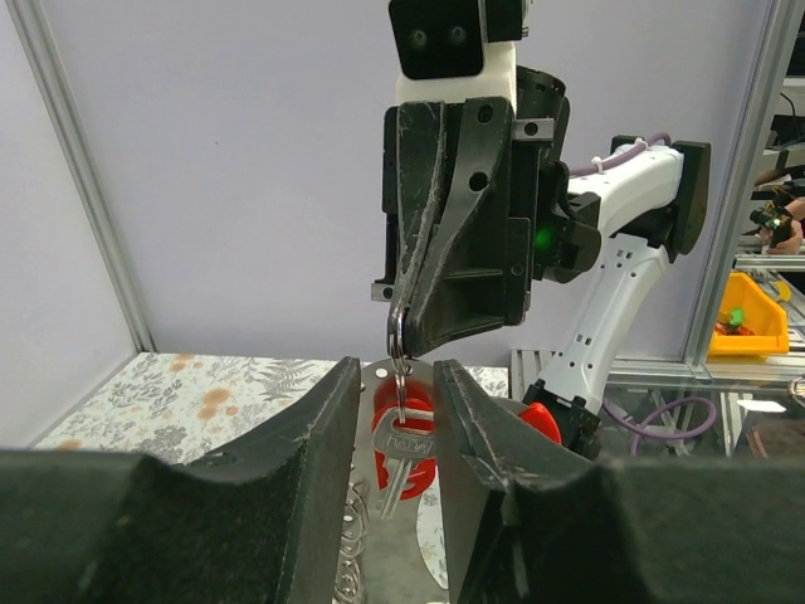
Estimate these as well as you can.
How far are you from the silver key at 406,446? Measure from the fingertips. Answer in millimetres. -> Estimated at 25 millimetres.
